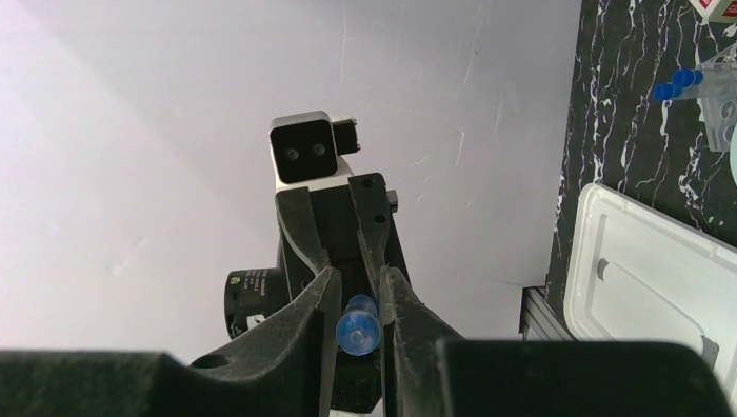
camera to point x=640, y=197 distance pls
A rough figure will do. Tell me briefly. The camera sees point x=640, y=197 at a depth of 50 cm.
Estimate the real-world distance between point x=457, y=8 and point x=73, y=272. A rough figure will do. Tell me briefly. The estimated distance from point x=73, y=272 to point x=457, y=8 is 73 cm.
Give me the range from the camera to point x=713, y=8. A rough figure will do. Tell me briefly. The distance from the camera to point x=713, y=8 is 36 cm.
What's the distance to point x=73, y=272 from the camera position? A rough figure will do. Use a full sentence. The estimated depth of point x=73, y=272 from the camera is 76 cm.
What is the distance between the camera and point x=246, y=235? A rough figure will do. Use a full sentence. Seen from the camera, point x=246, y=235 lies at a depth of 75 cm.
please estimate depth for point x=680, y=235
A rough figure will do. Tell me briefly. By my estimate, point x=680, y=235 is 42 cm from the camera.
